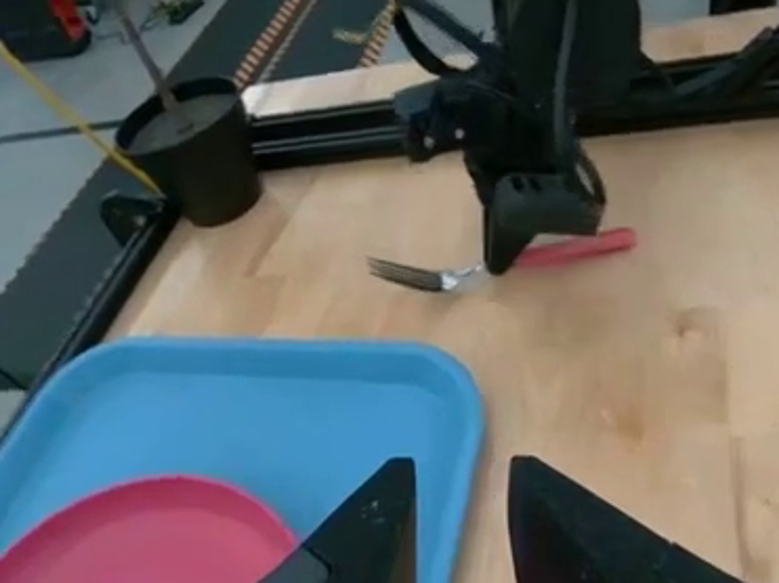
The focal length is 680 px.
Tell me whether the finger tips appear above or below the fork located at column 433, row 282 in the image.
Below
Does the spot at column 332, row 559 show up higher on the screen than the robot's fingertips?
No
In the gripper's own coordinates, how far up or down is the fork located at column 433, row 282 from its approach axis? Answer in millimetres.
Down by 53 millimetres
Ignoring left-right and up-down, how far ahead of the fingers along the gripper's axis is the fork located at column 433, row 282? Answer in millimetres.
412 millimetres
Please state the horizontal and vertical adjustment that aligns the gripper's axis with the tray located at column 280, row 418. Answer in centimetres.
Left by 9.4 centimetres / down by 13.3 centimetres
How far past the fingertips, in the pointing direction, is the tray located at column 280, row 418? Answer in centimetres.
33.7 centimetres
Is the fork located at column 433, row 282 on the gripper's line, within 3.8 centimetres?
No
